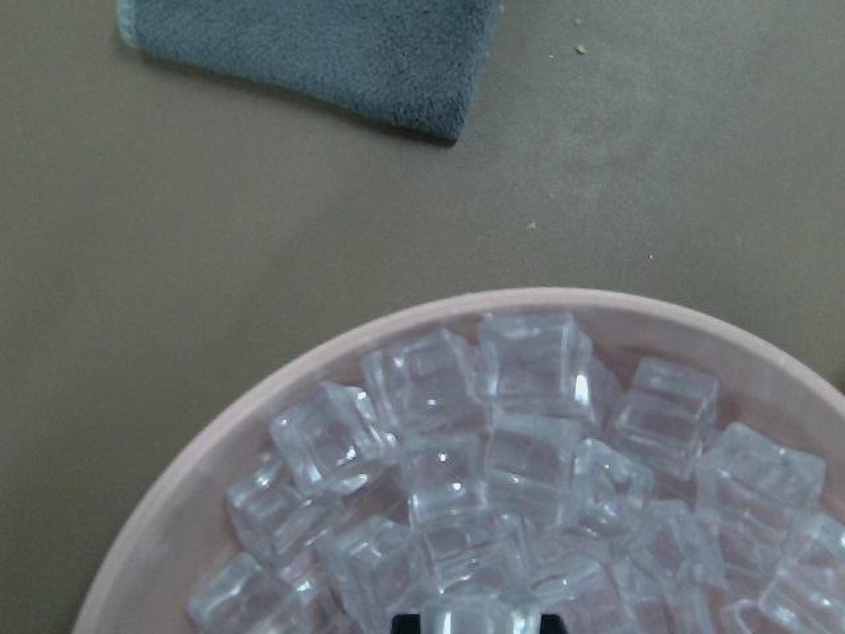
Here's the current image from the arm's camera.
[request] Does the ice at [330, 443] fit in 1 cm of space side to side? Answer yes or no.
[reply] No
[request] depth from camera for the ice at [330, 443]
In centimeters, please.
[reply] 15.8 cm
